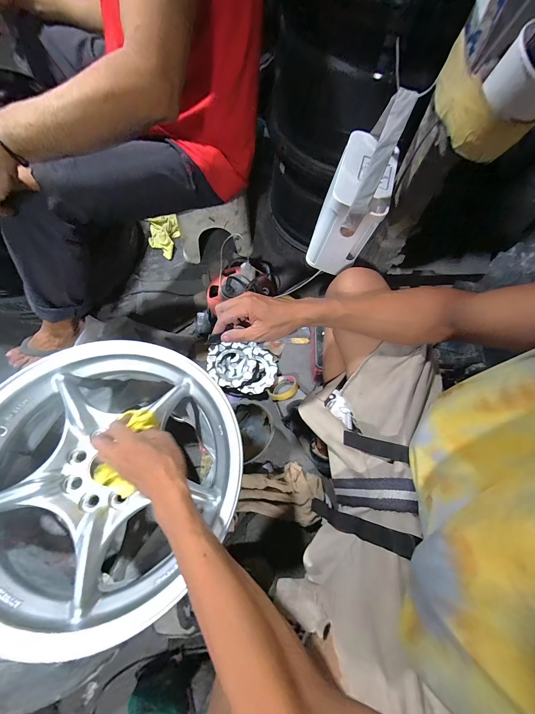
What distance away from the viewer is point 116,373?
1.627 feet

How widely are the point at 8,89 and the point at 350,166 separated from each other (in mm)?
846

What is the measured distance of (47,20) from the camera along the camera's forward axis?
1.866ft

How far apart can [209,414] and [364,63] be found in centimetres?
72.4

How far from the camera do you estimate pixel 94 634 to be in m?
0.321

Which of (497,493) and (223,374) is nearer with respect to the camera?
(497,493)

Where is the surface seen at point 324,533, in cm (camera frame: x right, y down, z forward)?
(9.2, 28.6, 43.0)

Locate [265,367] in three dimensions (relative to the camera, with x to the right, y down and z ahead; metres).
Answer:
(-0.005, 0.030, 0.782)

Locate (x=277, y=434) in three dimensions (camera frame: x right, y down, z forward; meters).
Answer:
(0.028, 0.215, 0.735)

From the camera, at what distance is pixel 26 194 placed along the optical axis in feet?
1.464

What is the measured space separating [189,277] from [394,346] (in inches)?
29.16

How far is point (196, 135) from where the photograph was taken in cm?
53.6

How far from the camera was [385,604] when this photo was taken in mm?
304

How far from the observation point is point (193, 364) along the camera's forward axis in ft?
1.586

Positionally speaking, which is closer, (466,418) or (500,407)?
(500,407)

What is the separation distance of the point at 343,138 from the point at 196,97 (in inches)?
13.01

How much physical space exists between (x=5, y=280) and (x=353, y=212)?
841mm

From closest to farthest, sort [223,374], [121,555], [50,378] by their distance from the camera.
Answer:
[50,378], [121,555], [223,374]

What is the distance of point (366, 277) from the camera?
1.514ft

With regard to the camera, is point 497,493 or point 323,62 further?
point 323,62

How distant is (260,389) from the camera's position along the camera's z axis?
2.458ft

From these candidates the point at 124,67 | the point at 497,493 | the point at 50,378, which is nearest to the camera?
the point at 497,493

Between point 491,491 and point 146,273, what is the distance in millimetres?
980
